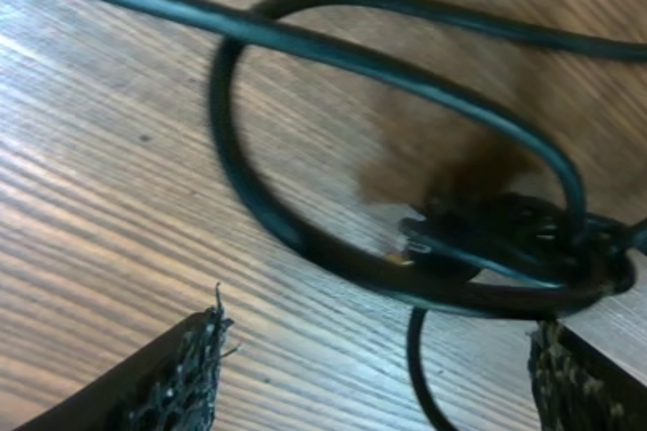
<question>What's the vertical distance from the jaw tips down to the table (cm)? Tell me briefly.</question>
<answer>The tips are 8.2cm up.</answer>
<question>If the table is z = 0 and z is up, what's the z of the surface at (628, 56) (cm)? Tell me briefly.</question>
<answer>Its height is 0.0cm.</answer>
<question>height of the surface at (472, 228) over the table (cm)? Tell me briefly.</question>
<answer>Its height is 2.1cm.</answer>
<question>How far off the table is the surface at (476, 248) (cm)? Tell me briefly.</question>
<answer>Its height is 2.9cm.</answer>
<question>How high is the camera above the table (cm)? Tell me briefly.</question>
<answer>The camera is at 14.4cm.</answer>
